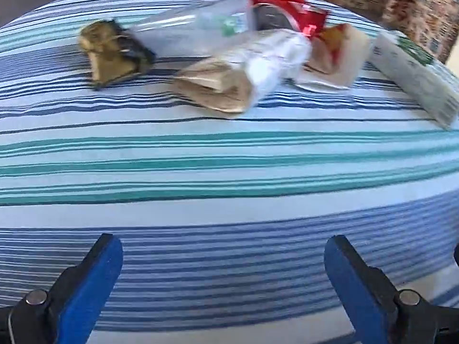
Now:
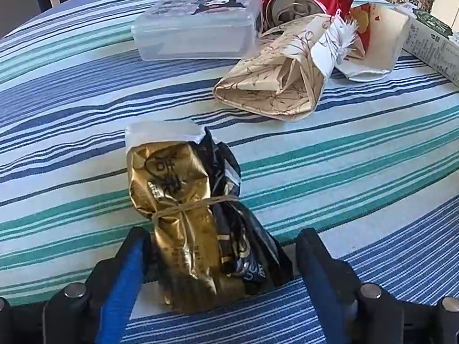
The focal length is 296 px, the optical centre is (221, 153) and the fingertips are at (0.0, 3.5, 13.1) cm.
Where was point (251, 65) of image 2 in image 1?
[206, 64]
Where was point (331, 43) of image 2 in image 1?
[276, 57]
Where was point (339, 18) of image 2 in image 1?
[302, 35]
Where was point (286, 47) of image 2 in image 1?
[232, 55]
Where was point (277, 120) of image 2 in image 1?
[218, 112]
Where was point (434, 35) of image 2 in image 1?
[412, 62]
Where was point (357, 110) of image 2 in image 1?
[302, 113]
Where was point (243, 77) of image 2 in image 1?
[196, 72]
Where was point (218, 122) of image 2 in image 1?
[169, 101]
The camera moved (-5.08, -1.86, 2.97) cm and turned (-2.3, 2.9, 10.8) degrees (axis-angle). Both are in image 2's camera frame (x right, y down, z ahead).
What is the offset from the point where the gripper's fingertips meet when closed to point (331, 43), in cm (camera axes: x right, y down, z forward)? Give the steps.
Same point in image 1: (276, 57)
Lens distortion: too large to triangulate
Depth by eye ≈ 15.5 cm
Right of the camera ≈ 6.4 cm
Down from the camera ≈ -6.4 cm
Offset = (right, down, depth) - fingertips = (6.4, -6.4, 15.5) - (0.0, 3.5, 13.1) = (6.4, -9.9, 2.4) cm
Would the fingertips close on that exact spot? no
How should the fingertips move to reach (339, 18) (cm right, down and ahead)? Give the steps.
Same point in image 1: (302, 35)
Lens distortion: too large to triangulate
Depth by eye ≈ 17.7 cm
Right of the camera ≈ 8.1 cm
Down from the camera ≈ -9.4 cm
Offset = (right, down, depth) - fingertips = (8.1, -9.4, 17.7) - (0.0, 3.5, 13.1) = (8.1, -12.9, 4.6) cm
Would the fingertips close on that exact spot? no
